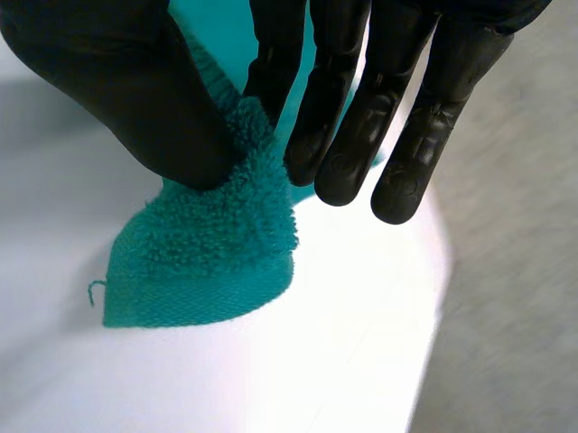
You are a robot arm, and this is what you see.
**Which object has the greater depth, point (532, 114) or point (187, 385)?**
Point (532, 114) is farther.

